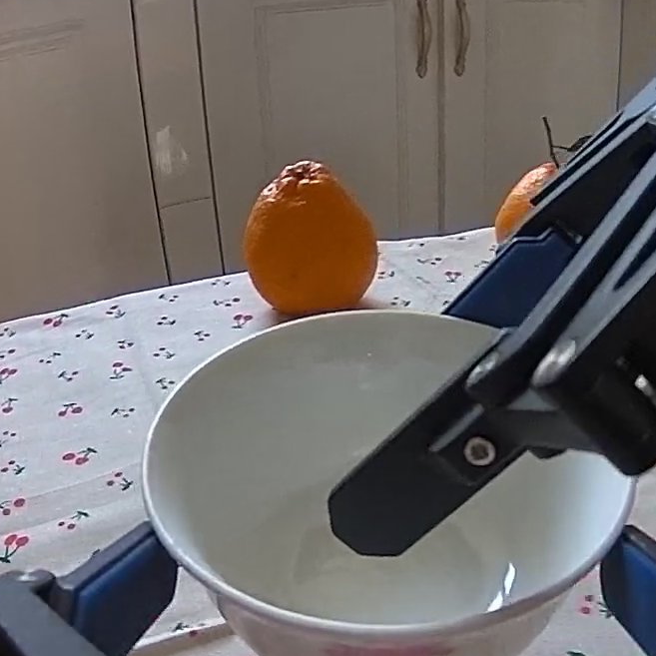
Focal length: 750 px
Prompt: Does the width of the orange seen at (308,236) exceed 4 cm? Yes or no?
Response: Yes

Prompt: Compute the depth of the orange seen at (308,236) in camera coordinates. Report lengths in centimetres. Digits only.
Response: 43.0

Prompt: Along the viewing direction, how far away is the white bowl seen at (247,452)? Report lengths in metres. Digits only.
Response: 0.174

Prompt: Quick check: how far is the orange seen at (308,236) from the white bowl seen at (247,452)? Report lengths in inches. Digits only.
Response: 10.8

